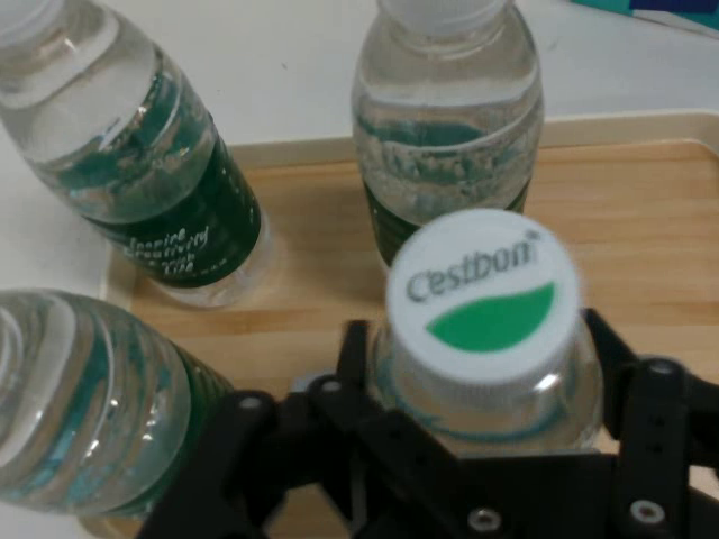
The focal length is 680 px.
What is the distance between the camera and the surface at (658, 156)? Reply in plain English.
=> The distance from the camera to the surface at (658, 156) is 13.3 in.
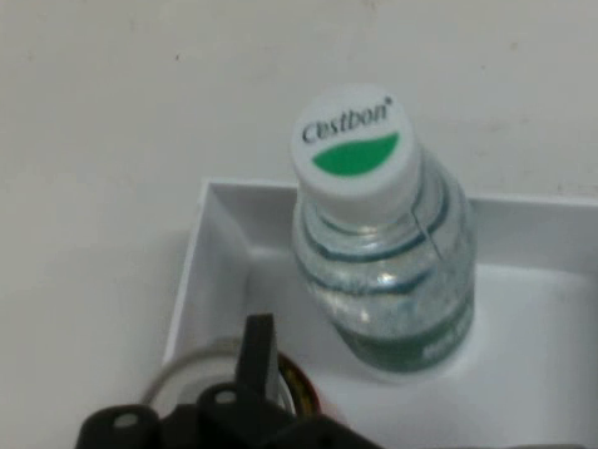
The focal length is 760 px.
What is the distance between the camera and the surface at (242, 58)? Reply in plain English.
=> The distance from the camera to the surface at (242, 58) is 15.8 in.
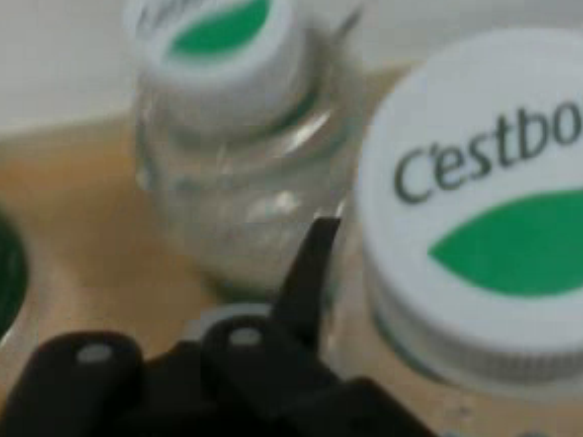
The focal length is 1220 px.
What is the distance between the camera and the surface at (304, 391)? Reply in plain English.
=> The distance from the camera to the surface at (304, 391) is 5.1 in.
